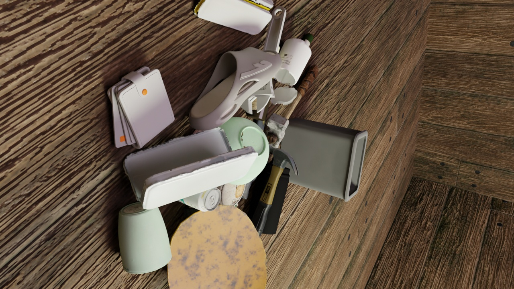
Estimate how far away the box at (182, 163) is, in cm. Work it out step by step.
Edges: (131, 187), (251, 147)
Actual size across the view ≈ 22.3 cm
Size in pixels = √((251 − 131)² + (187 − 147)²) = 126 px
Focal length ≈ 370 px
Distance from the camera = focal length × actual size ÷ size in pixels = 370 × 22.3 ÷ 126 = 65.5 cm
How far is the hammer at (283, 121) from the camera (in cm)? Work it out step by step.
Edges: (314, 64), (269, 145)
Actual size across the view ≈ 25.7 cm
Size in pixels = √((314 − 269)² + (145 − 64)²) = 93 px
Distance from the camera = focal length × actual size ÷ size in pixels = 370 × 25.7 ÷ 93 = 102.2 cm
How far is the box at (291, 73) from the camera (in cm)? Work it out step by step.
Edges: (308, 33), (282, 104)
Actual size across the view ≈ 19.2 cm
Size in pixels = √((308 − 282)² + (104 − 33)²) = 76 px
Distance from the camera = focal length × actual size ÷ size in pixels = 370 × 19.2 ÷ 76 = 93.5 cm
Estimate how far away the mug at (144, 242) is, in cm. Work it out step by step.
Edges: (139, 201), (139, 274)
Actual size across the view ≈ 12.9 cm
Size in pixels = 274 − 201 = 73 px
Distance from the camera = focal length × actual size ÷ size in pixels = 370 × 12.9 ÷ 73 = 65.4 cm
